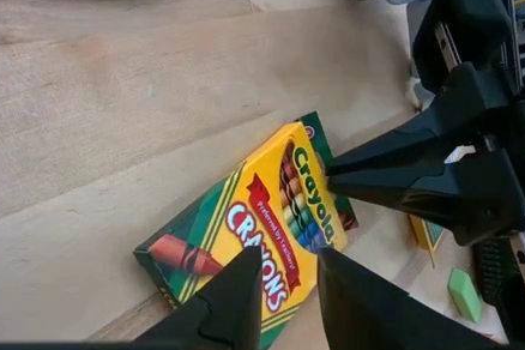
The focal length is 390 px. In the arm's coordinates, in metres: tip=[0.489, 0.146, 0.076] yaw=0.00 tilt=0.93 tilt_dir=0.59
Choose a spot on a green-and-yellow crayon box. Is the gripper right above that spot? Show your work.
Green-and-yellow crayon box: at (269, 207)
Going straight down, the gripper lands at: (199, 257)
Gap right in the picture ≈ 0.035 m
Gap up in the picture ≈ 0.019 m
Picture right, in the arm's axes = (cos(yaw), sin(yaw)) = (cos(0.00), sin(0.00)) = (1.000, 0.000)
Picture up, in the arm's axes = (-sin(yaw), cos(yaw)) = (0.000, 1.000)
Move = gap right · picture right + gap up · picture up = 0.035 · (1.000, 0.000) + 0.019 · (0.000, 1.000) = (0.035, 0.019) m
Target = tip + move = (0.489, 0.146) + (0.035, 0.019) = (0.524, 0.165) m
Length of the move = √(0.035² + 0.019²) = 0.040 m
Lined up (within 0.02 m)? 0.040 ≥ 0.02, so no
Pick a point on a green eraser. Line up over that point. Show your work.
Green eraser: at (463, 293)
Going straight down, the gripper lands at: (199, 257)
Gap right in the picture ≈ 0.280 m
Gap up in the picture ≈ -0.041 m
Picture right, in the arm's axes = (cos(yaw), sin(yaw)) = (cos(0.00), sin(0.00)) = (1.000, 0.000)
Picture up, in the arm's axes = (-sin(yaw), cos(yaw)) = (0.000, 1.000)
Move = gap right · picture right + gap up · picture up = 0.280 · (1.000, 0.000) + (-0.041) · (0.000, 1.000) = (0.280, -0.041) m
Target = tip + move = (0.489, 0.146) + (0.280, -0.041) = (0.769, 0.105) m
Length of the move = √(0.280² + (-0.041)²) = 0.283 m
Lined up before the move (within 0.02 m)? 0.283 ≥ 0.02, so no
